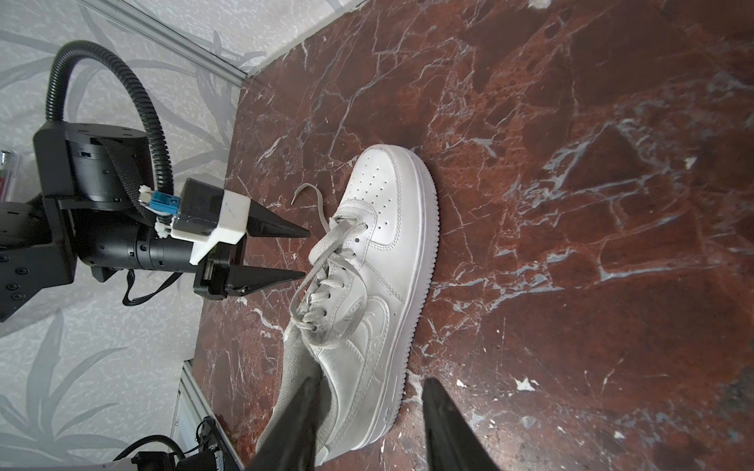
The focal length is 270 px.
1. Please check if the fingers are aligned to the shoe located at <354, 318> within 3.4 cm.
No.
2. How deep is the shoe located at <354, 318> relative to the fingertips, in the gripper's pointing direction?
Roughly 10 cm ahead of the tips.
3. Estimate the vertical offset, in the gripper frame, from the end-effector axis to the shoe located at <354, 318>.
Go 6 cm down.
